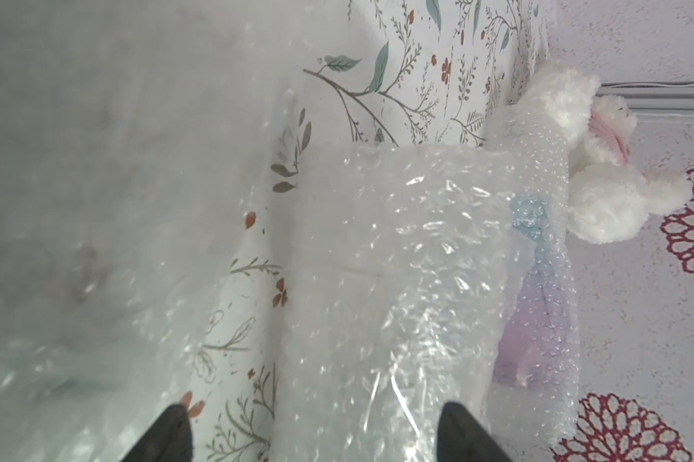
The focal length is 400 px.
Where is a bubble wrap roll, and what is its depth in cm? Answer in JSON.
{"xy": [414, 202], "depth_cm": 12.5}
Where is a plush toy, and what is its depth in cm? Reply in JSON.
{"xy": [613, 194], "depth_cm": 36.1}
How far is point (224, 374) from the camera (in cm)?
14.0
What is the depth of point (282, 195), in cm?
15.1
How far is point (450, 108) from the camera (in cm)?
27.6
